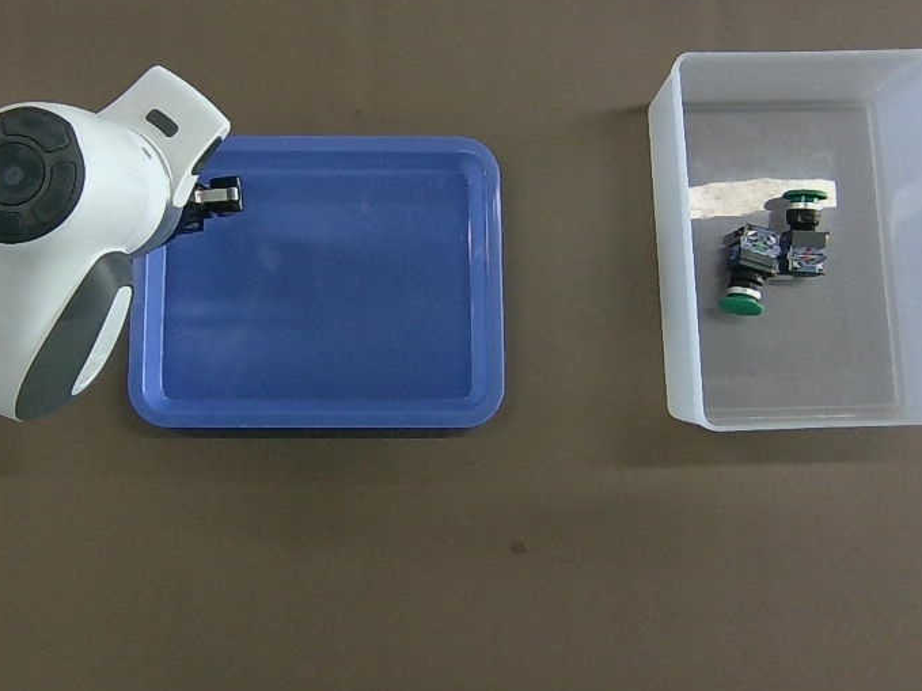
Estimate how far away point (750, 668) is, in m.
0.839
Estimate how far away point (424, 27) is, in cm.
92.2
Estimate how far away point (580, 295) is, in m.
0.886
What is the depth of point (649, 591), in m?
0.849
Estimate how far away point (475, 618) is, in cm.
84.7
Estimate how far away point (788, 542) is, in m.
0.854
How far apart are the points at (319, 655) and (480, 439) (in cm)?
24.1
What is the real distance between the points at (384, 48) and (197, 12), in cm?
18.9
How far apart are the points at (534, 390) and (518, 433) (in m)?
0.043
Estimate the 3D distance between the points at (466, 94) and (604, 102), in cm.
13.5
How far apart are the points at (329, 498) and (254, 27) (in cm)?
46.2
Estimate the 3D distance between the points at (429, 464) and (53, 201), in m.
0.494
